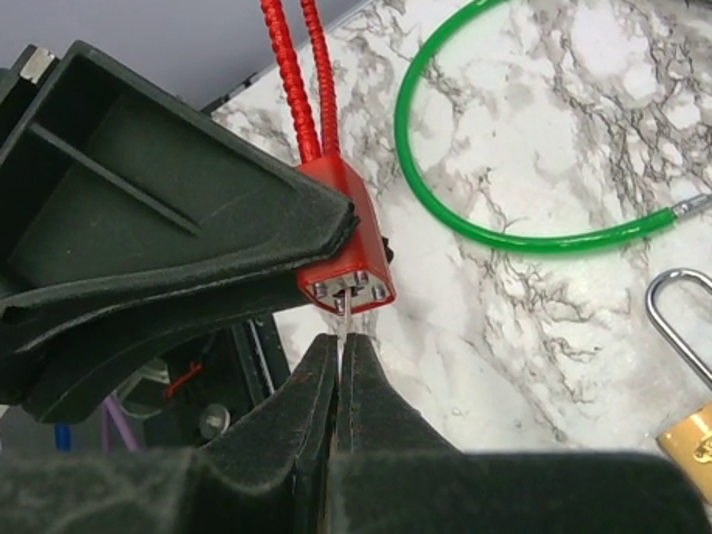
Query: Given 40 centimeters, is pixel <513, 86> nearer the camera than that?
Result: no
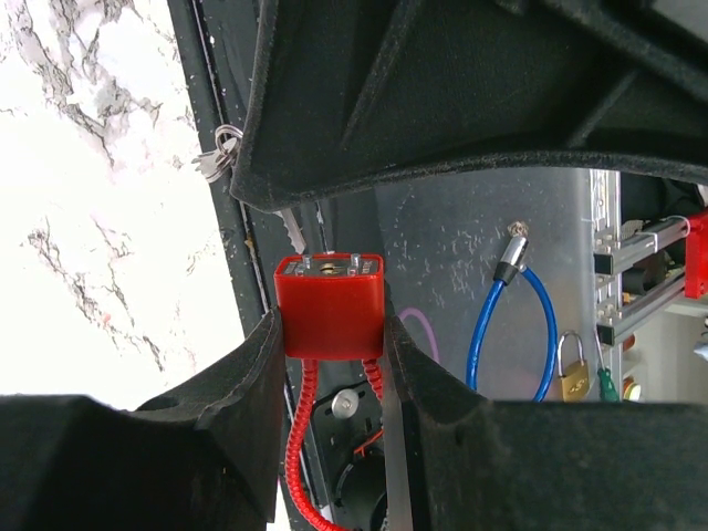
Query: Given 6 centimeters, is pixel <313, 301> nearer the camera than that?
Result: no
